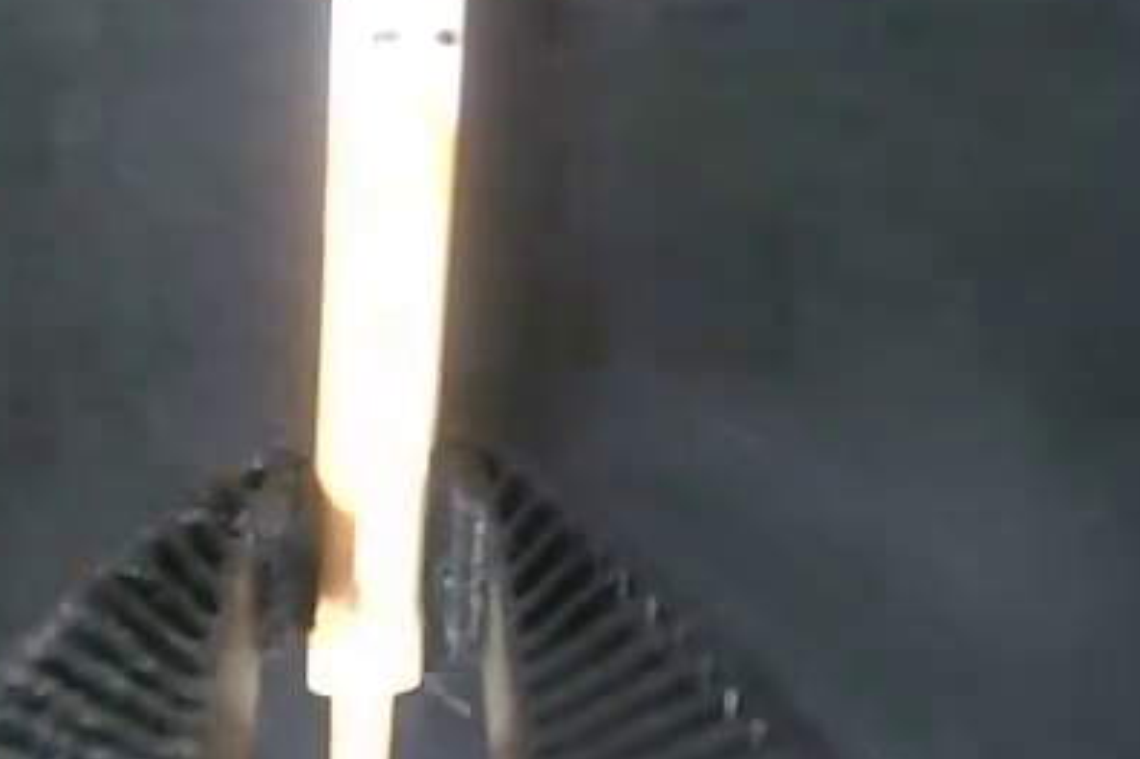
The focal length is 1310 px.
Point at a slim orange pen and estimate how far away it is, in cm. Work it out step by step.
Pixel: (399, 64)
Edges: (325, 212), (452, 219)
Size in pixels = √((452 - 325)² + (219 - 212)²) = 127 px
Physical size ≈ 1.1 cm
Depth = focal length × physical size / size in pixels = 1310 × 1.1 / 127 = 11.3 cm
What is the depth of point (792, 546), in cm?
14.4
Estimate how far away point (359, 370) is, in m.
0.119
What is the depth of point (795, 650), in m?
0.149
